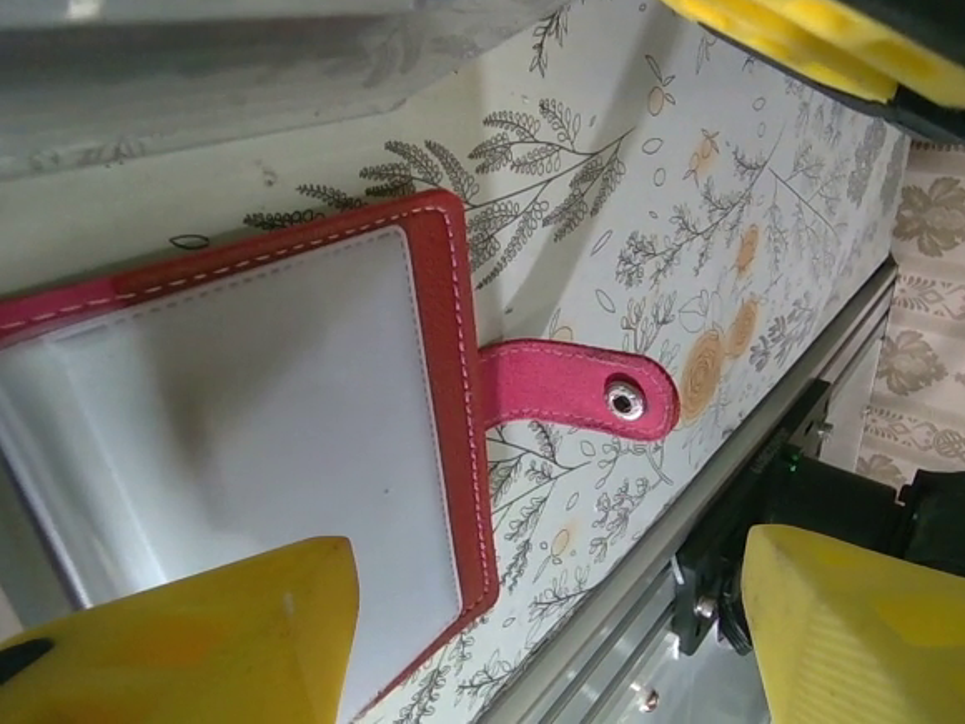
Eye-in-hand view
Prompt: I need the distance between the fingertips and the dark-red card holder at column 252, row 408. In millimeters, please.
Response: Around 51 mm to the dark-red card holder at column 252, row 408.

